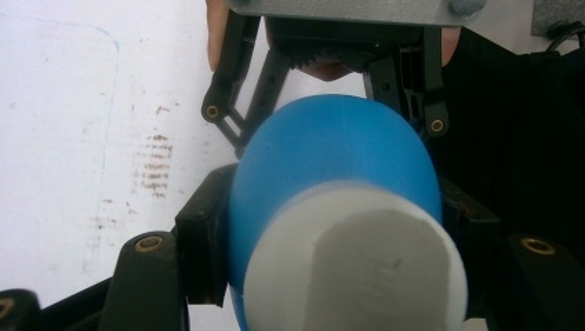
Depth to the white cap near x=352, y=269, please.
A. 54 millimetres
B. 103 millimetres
A

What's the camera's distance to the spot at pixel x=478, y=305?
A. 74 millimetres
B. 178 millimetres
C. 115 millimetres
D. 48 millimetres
A

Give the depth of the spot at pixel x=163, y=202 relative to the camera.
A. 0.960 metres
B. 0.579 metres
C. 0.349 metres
C

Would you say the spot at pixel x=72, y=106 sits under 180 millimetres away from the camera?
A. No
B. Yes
A

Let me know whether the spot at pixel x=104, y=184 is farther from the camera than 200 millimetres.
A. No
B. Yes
B

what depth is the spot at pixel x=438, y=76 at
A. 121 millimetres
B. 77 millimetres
A

